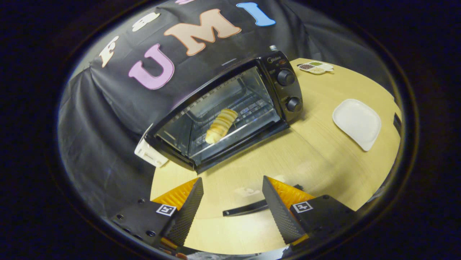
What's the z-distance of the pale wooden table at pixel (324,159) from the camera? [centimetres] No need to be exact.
~18 cm
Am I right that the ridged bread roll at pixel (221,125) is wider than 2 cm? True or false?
true
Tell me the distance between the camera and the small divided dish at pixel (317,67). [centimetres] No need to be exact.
~37 cm
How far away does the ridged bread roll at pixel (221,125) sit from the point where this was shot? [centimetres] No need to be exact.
~25 cm
